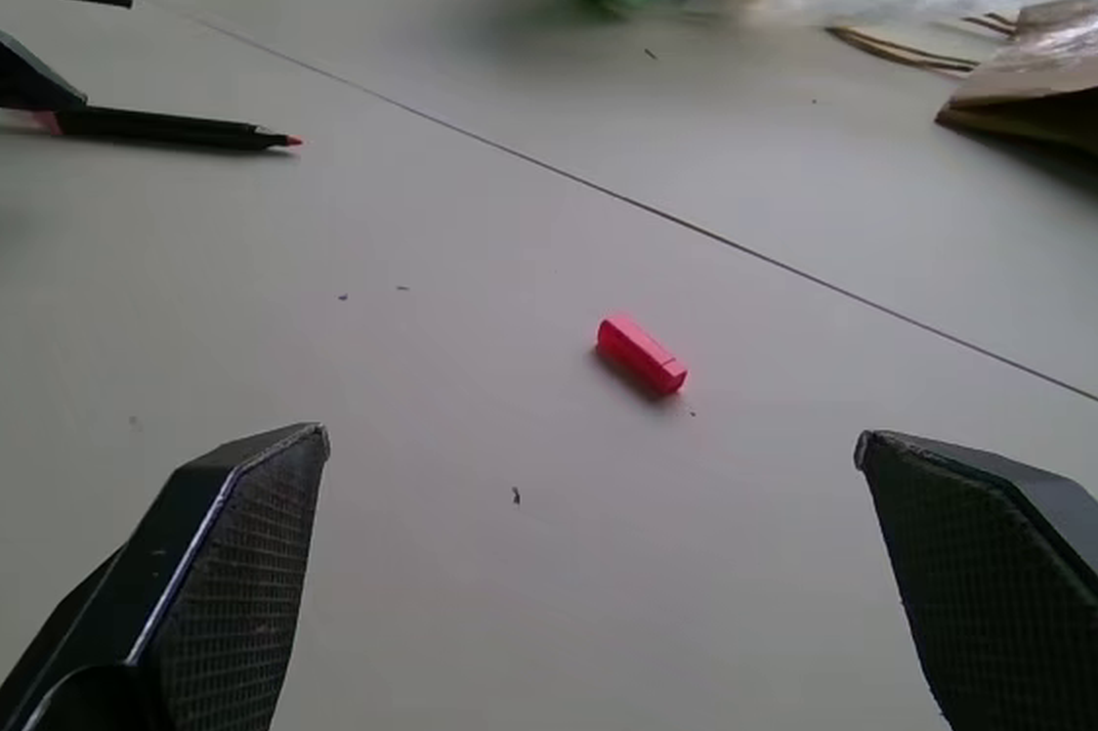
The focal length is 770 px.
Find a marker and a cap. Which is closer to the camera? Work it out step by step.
Marker: pixel (178, 128), depth ≈ 30.9 cm
Cap: pixel (639, 354), depth ≈ 23.4 cm
Comparison: 23.4 < 30.9
Closer to the camera: cap
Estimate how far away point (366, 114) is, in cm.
34.1
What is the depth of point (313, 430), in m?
0.101
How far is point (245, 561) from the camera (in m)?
0.075
